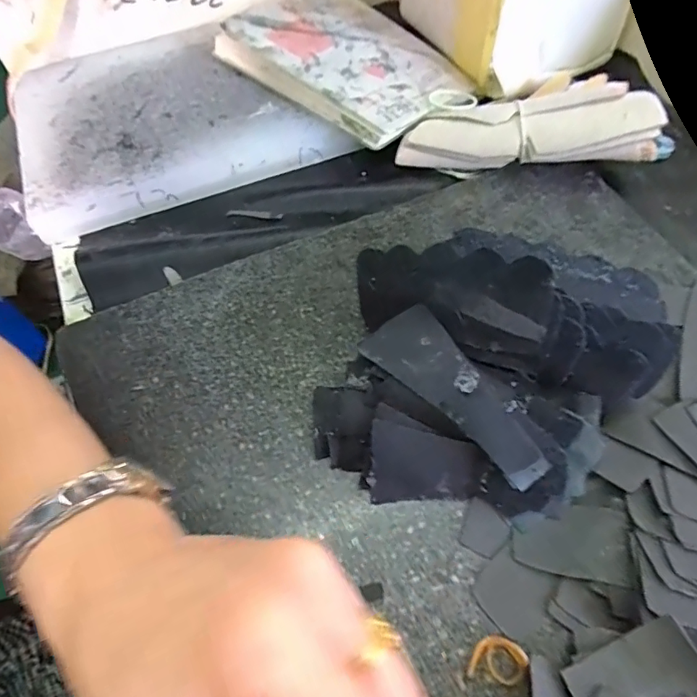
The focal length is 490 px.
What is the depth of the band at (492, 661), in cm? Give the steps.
Edges: (468, 660), (528, 673)
True size ≈ 2.7 cm
Size in pixels = √((528 − 468)² + (673 − 660)²) = 61 px
Distance from the camera = focal length × true size ÷ size in pixels = 490 × 2.7 ÷ 61 = 21.7 cm
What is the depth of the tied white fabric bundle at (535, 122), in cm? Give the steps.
Edges: (400, 142), (668, 119)
True size ≈ 19.9 cm
Size in pixels = √((668 − 400)² + (142 − 119)²) = 269 px
Distance from the camera = focal length × true size ÷ size in pixels = 490 × 19.9 ÷ 269 = 36.2 cm
